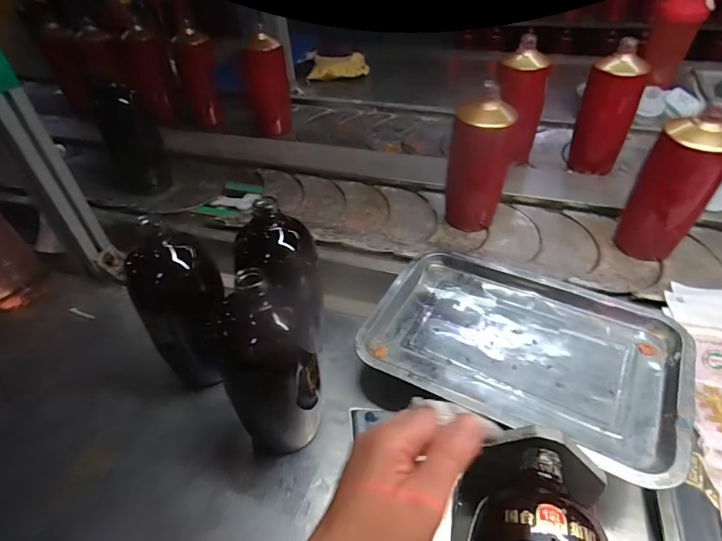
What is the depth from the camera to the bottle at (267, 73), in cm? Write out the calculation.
Edges: (257, 22), (276, 138)
Physical span parallel to the image plane: about 26.2 cm
Apparent span = sqrt((276 - 257)^2 + (138 - 22)^2) = 118 px
Focal length: about 430 px
Distance from the camera = focal length * physical span / apparent span = 430 * 26.2 / 118 = 95.5 cm
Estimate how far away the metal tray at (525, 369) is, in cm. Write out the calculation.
Edges: (376, 305), (693, 445)
Physical span parallel to the image plane: about 37.3 cm
Apparent span = sqrt((693 - 376)^2 + (445 - 305)^2) = 347 px
Distance from the camera = focal length * physical span / apparent span = 430 * 37.3 / 347 = 46.2 cm
